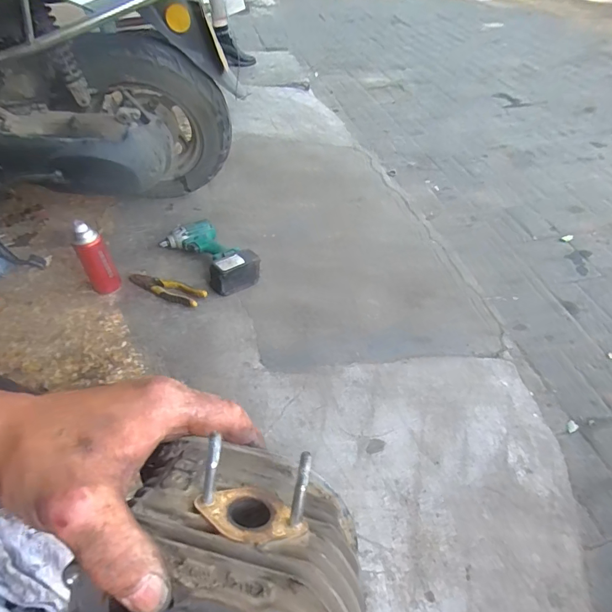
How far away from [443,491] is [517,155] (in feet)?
4.894

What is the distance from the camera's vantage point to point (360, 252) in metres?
1.119

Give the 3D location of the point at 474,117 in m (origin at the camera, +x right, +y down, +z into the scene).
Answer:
(0.795, -0.889, 1.935)

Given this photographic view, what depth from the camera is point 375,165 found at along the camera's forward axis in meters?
1.541

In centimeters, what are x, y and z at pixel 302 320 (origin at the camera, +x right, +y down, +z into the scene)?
(-0.8, 3.1, 91.4)

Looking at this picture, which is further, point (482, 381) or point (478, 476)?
point (482, 381)

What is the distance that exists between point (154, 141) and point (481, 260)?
3.086 ft

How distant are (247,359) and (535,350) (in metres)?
0.705

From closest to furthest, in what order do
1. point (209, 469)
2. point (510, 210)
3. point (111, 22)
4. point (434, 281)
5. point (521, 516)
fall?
point (209, 469), point (521, 516), point (111, 22), point (434, 281), point (510, 210)

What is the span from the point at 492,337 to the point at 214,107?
876 mm

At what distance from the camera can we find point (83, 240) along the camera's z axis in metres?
0.832

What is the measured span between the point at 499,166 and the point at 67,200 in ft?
5.045

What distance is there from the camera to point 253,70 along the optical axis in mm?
1998

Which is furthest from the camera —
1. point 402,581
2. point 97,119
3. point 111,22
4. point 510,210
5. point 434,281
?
point 510,210

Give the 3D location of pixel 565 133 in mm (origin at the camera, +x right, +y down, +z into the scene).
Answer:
(1132, -751, 1786)

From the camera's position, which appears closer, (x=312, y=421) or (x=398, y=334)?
(x=312, y=421)

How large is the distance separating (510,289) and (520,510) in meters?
0.626

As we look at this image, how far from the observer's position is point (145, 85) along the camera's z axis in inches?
35.28

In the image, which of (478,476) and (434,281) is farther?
(434,281)

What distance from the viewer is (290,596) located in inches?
6.80

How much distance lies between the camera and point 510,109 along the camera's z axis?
6.490 feet

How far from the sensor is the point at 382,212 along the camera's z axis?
1.317 meters

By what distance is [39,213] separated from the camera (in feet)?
3.555
